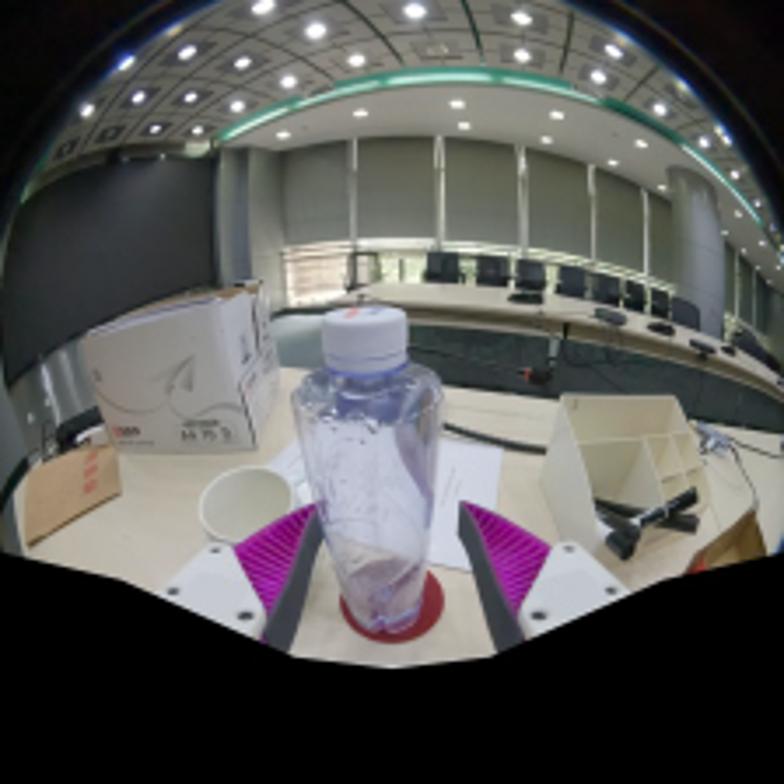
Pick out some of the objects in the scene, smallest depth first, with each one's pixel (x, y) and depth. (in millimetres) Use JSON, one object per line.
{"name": "clear plastic bottle", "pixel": [369, 421], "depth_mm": 100}
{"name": "red round coaster", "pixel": [432, 603], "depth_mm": 217}
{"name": "white bowl", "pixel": [243, 502], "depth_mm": 236}
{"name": "beige desk organizer", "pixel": [624, 449], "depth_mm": 257}
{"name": "white cardboard box", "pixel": [194, 376], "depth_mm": 343}
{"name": "white paper sheet", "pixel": [467, 470], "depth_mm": 379}
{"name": "black office chair", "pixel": [572, 278], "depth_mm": 3807}
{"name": "black office chair", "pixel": [603, 288], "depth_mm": 3895}
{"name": "black office chair", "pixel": [635, 295], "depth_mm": 3933}
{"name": "black office chair", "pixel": [526, 274], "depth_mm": 4140}
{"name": "black office chair", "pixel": [491, 271], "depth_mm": 4230}
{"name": "black office chair", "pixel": [442, 267], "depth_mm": 4315}

